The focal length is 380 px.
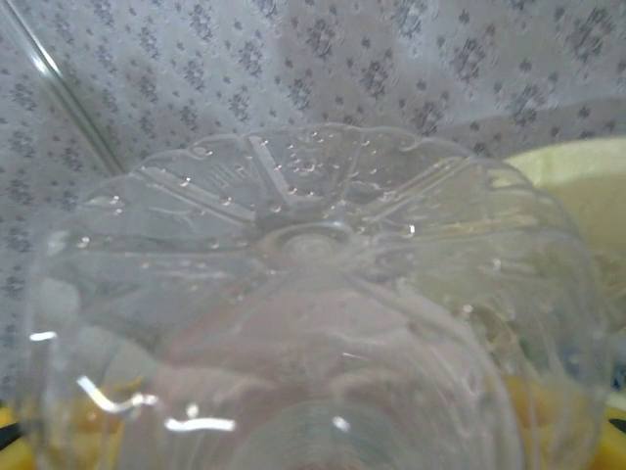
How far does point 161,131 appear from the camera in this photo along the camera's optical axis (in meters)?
0.73

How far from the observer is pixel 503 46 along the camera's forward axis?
42.0 cm

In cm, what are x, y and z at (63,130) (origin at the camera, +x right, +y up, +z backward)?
(-49.0, 20.4, -73.7)

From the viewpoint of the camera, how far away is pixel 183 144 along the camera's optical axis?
724 millimetres

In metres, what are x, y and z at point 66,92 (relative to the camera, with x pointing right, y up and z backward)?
(-0.481, 0.277, -0.733)

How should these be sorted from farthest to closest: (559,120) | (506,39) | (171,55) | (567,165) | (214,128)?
(214,128)
(171,55)
(559,120)
(506,39)
(567,165)

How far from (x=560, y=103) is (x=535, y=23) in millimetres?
95

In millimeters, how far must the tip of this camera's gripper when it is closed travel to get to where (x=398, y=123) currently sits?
488

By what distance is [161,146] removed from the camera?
2.470 feet

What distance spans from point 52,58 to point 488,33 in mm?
754

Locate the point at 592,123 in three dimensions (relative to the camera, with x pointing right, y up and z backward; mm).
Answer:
(320, 128, -435)

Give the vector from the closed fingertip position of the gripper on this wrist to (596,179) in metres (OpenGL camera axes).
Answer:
(0.265, 0.088, -0.263)

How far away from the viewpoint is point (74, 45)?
66.9cm

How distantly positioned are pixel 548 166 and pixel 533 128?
12.9 cm

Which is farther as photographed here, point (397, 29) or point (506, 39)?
point (397, 29)

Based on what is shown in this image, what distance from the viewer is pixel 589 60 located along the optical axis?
398 mm

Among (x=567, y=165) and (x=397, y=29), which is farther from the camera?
(x=397, y=29)

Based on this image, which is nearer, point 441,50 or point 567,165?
point 567,165

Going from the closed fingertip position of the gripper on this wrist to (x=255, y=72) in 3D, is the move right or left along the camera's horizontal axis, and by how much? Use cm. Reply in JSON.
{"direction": "left", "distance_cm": 8.8}

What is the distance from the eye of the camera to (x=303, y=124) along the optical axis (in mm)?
591

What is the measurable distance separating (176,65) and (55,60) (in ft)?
0.95

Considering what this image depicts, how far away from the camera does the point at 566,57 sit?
404 millimetres

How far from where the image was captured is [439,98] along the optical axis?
1.587 feet

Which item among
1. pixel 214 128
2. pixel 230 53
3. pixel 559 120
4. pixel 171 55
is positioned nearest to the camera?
pixel 559 120

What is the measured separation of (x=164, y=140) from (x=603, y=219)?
70.0 cm

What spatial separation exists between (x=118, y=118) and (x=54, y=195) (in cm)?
19.2
